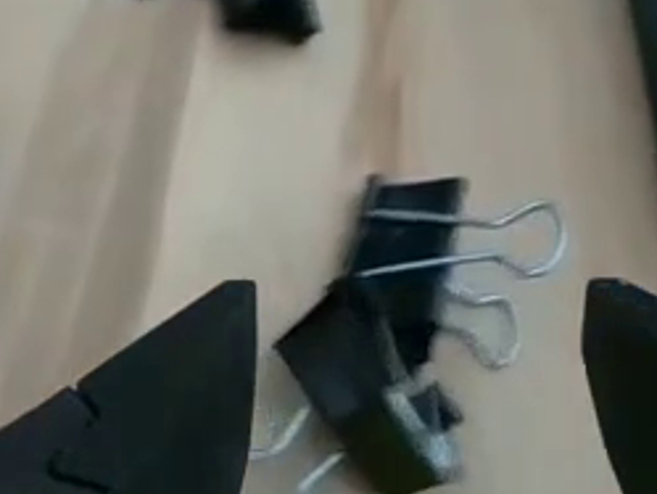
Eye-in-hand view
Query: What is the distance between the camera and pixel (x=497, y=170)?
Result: The estimated depth of pixel (x=497, y=170) from the camera is 19.4cm.
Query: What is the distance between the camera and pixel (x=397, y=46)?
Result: The estimated depth of pixel (x=397, y=46) from the camera is 19.9cm.
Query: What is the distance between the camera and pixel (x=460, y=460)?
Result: The estimated depth of pixel (x=460, y=460) from the camera is 15.5cm.
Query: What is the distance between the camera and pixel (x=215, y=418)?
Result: The estimated depth of pixel (x=215, y=418) from the camera is 8.4cm.
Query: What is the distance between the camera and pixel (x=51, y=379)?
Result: The estimated depth of pixel (x=51, y=379) from the camera is 13.1cm.
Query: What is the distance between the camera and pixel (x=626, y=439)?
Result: The estimated depth of pixel (x=626, y=439) from the camera is 9.3cm.
